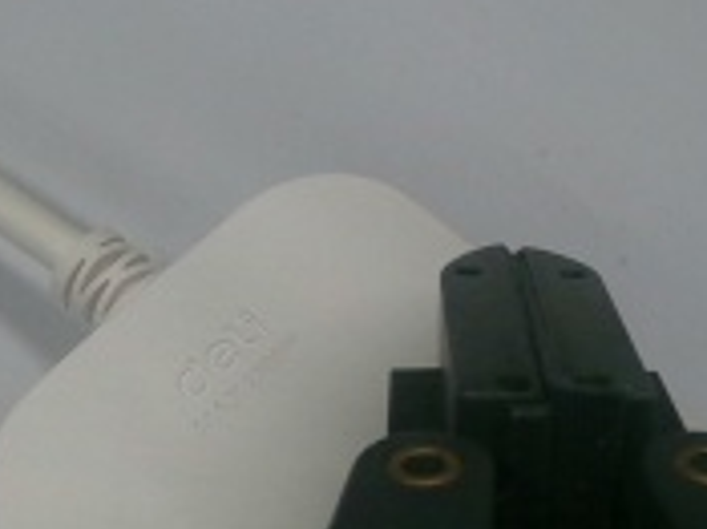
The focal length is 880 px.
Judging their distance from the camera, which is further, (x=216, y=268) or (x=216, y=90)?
(x=216, y=90)

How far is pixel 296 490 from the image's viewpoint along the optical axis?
0.333 ft

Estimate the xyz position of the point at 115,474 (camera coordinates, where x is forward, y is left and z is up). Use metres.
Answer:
(0.102, 0.027, -0.024)

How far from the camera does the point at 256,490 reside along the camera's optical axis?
10.2cm

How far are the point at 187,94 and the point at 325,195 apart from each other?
0.193 ft

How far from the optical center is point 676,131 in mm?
167

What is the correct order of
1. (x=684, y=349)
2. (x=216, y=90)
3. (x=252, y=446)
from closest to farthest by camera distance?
(x=252, y=446), (x=684, y=349), (x=216, y=90)

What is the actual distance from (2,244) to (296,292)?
0.208 feet

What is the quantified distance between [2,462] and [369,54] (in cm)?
10.5

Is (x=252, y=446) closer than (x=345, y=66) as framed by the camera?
Yes

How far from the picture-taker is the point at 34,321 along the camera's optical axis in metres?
0.144

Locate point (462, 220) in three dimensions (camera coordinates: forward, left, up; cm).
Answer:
(15.6, -2.0, 0.8)

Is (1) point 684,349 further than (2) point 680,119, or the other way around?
(2) point 680,119

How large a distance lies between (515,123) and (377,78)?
2.8 cm

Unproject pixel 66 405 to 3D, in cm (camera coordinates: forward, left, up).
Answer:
(10.6, 3.4, -1.7)

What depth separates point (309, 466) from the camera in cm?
10.3

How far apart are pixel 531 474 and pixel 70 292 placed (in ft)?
0.255

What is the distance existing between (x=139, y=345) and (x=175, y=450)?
0.014 metres

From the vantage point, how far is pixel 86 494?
101 mm

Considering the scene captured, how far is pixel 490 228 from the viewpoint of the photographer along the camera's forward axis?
156mm

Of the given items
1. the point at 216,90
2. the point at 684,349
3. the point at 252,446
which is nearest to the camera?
the point at 252,446

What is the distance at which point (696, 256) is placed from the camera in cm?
15.4

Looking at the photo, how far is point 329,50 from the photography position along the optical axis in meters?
0.174
